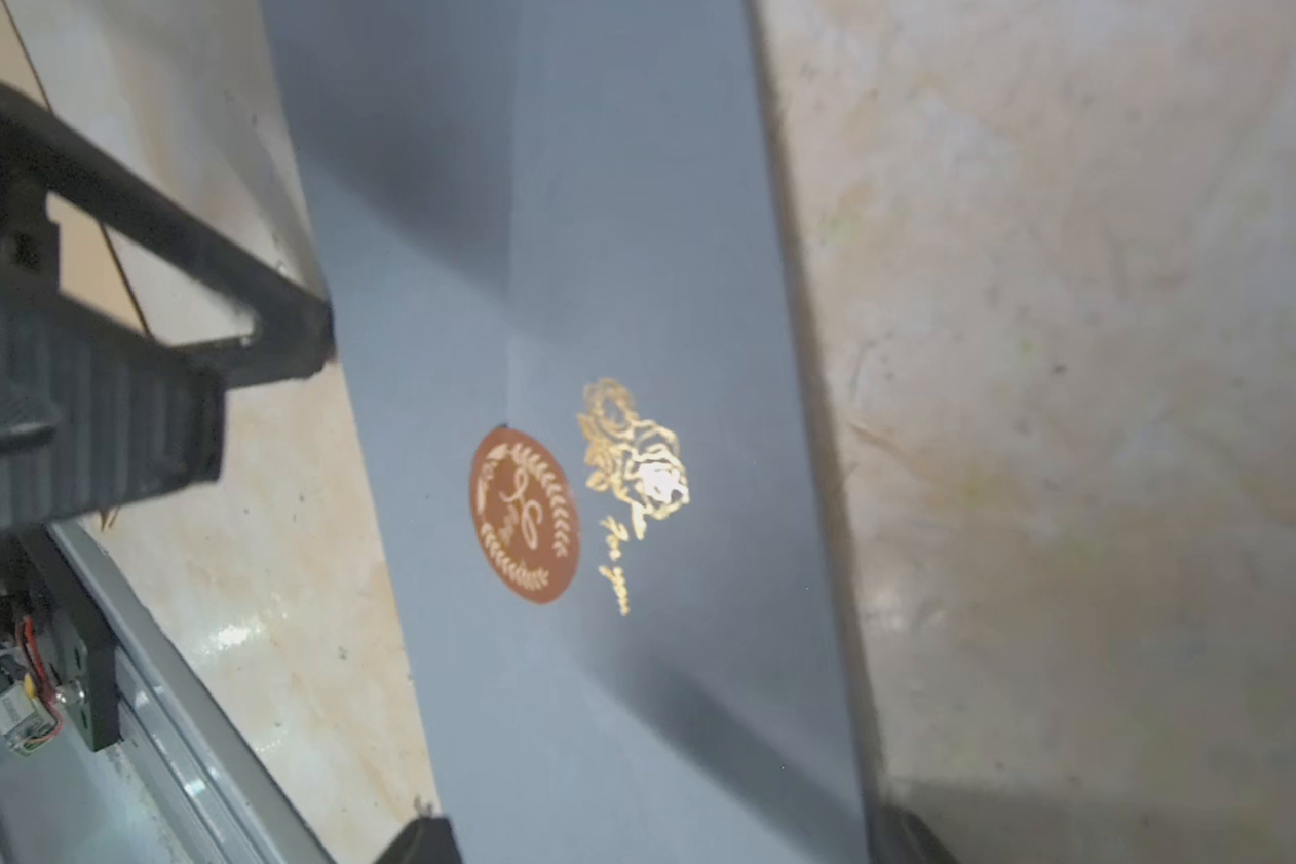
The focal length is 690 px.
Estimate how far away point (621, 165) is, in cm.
9.7
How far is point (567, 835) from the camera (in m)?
0.13
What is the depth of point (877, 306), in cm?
8.1
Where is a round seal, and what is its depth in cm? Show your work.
Pixel: (520, 492)
Endpoints: (507, 428), (542, 602)
Apparent span = √((542 - 507)² + (602 - 428)²) = 177 px
Real span ≈ 3.0 cm
Depth = focal length · real span / apparent span = 690 · 3.0 / 177 = 11.7 cm
